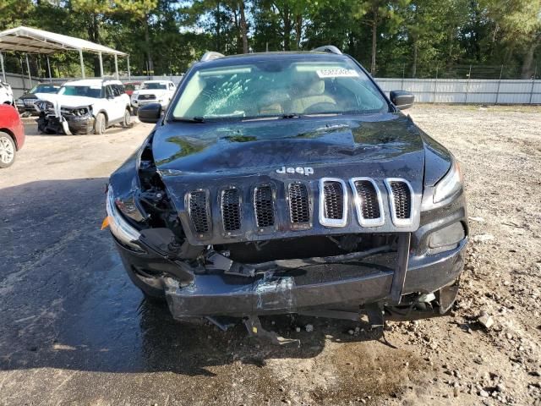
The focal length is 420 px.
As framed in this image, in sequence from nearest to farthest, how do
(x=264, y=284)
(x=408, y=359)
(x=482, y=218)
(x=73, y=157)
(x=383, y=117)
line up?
(x=264, y=284), (x=408, y=359), (x=383, y=117), (x=482, y=218), (x=73, y=157)

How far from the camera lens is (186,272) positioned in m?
2.15

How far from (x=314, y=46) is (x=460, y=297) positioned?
38.4 metres

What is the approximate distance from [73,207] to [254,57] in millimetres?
3366

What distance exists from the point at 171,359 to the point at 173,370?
105 mm

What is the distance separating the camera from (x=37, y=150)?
10.8m

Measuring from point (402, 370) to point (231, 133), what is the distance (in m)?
1.84

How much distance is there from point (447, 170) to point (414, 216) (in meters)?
0.47

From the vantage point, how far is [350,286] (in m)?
2.07

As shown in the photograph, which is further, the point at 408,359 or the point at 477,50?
the point at 477,50

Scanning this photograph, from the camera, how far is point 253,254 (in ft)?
7.50

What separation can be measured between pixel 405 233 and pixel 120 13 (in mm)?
38157

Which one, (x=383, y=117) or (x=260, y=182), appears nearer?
(x=260, y=182)

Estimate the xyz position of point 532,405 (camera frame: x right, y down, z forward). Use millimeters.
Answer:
(1307, 1012, 2119)

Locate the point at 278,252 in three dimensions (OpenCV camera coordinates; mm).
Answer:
(44, 269, 2305)

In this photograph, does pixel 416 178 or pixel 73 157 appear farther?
pixel 73 157

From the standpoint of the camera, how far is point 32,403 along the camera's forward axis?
230 cm

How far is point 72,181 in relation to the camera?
7348 millimetres

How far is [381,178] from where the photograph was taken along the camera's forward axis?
7.00 feet

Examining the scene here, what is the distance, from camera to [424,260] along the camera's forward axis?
7.11 feet

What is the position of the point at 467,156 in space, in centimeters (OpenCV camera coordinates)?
(413, -98, 888)

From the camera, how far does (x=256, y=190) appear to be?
6.93 feet

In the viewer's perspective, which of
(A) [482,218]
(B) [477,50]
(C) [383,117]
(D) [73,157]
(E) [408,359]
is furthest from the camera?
(B) [477,50]
